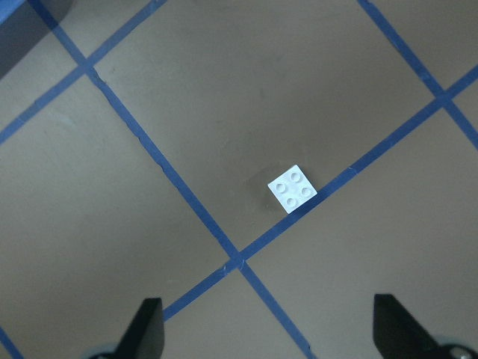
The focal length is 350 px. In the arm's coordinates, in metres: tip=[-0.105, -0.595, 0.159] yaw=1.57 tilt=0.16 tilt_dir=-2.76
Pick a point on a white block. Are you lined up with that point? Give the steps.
White block: pixel (293, 190)
Where the gripper would land: (265, 247)
Offset right in the picture ≈ 0.027 m
Offset up in the picture ≈ 0.053 m
Picture right, in the arm's axes = (cos(yaw), sin(yaw)) = (cos(1.57), sin(1.57)) = (0.001, 1.000)
Picture up, in the arm's axes = (-sin(yaw), cos(yaw)) = (-1.000, 0.001)
Move = offset right × picture right + offset up × picture up = 0.027 × (0.001, 1.000) + 0.053 × (-1.000, 0.001) = (-0.053, 0.027) m
New position = tip + move = (-0.105, -0.595) + (-0.053, 0.027) = (-0.158, -0.568) m
Length of the move = √((-0.053)² + 0.027²) = 0.059 m
Lined up (within 0.02 m)? 0.059 ≥ 0.02, so no
